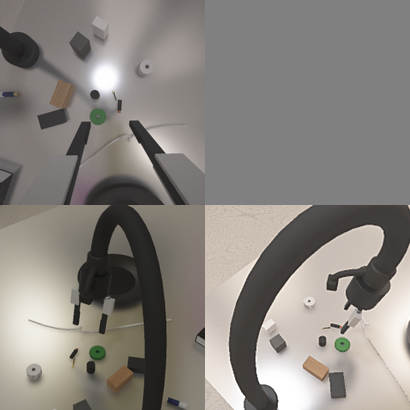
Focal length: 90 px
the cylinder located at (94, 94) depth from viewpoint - 22 cm
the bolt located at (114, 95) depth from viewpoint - 24 cm
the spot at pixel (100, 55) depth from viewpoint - 25 cm
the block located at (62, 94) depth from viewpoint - 22 cm
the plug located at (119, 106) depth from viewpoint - 24 cm
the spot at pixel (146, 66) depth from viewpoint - 24 cm
